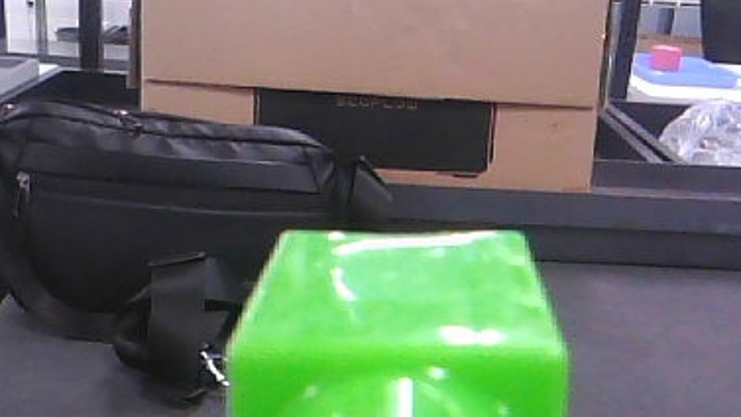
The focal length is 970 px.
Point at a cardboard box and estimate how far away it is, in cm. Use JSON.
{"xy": [445, 73], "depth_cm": 94.5}
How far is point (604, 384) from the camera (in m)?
0.753
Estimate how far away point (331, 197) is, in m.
0.846
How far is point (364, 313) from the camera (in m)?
0.091
